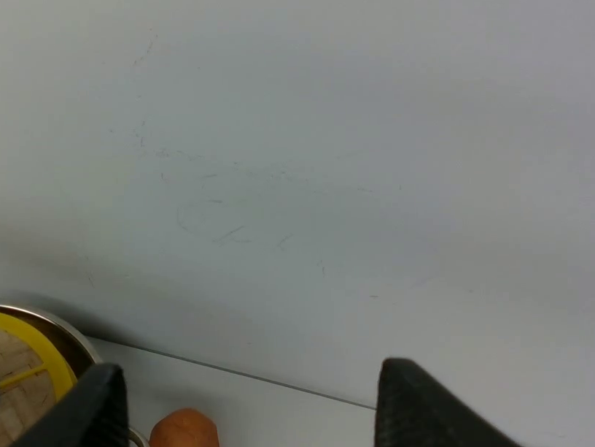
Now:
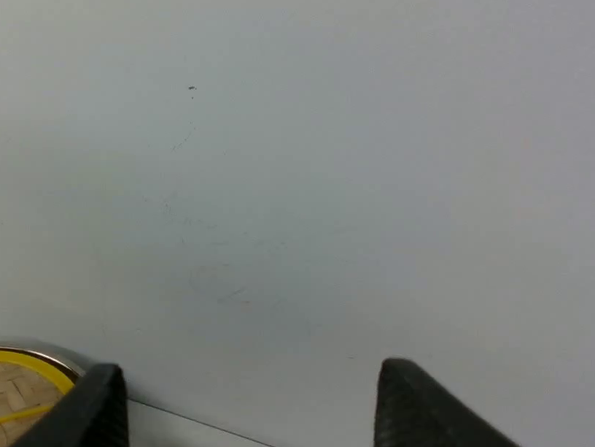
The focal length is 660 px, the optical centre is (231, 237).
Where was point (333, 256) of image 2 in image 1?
[350, 186]
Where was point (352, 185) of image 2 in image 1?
[371, 99]
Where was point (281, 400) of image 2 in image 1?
[297, 343]
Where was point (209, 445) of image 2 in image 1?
[220, 393]
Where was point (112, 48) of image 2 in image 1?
out of view
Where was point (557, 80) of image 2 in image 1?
out of view
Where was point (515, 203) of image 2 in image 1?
[590, 110]
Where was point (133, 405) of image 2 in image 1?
[133, 352]
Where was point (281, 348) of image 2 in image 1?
[293, 290]
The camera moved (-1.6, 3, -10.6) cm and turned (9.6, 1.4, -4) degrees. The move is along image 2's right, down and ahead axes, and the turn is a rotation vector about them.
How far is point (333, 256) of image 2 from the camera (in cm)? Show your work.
Match in image 1: (350, 186)
Lens distortion: small
With the camera's turn undone = (350, 186) rotated by (-9.6, -1.4, 4) degrees = (333, 305)
Shift in y = 305 - 256 = 49 px
Pixels from centre = 305 - 237 = 68 px
Depth = (focal length * move down - pixels from centre * move ahead) / shift = (660 * 3 - 68 * (-10.6)) / 49 = (1980 - (-720.8)) / 49 = 2700.8 / 49 = 55.1 cm
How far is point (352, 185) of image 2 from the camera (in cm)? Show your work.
Match in image 1: (371, 99)
Lens distortion: small
With the camera's turn undone = (371, 99) rotated by (-9.6, -1.4, 4) degrees = (357, 221)
Shift in y = 221 - 185 = 36 px
Pixels from centre = 221 - 237 = -16 px
Depth = (focal length * move down - pixels from centre * move ahead) / shift = (660 * 3 - (-16) * (-10.6)) / 36 = (1980 - 169.6) / 36 = 1810.4 / 36 = 50.3 cm
